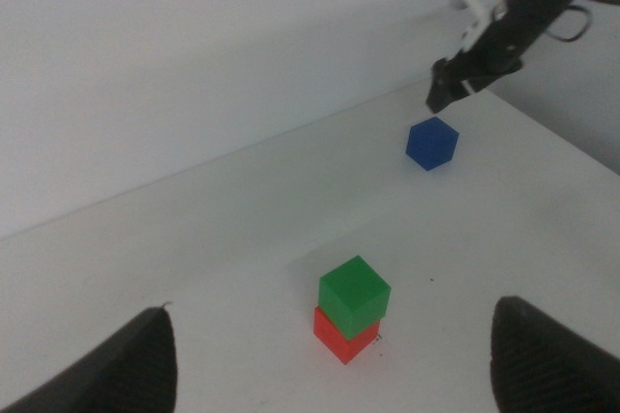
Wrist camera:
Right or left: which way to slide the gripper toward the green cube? I'd say right.
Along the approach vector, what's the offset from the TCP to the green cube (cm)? 32.8 cm in the pointing direction.
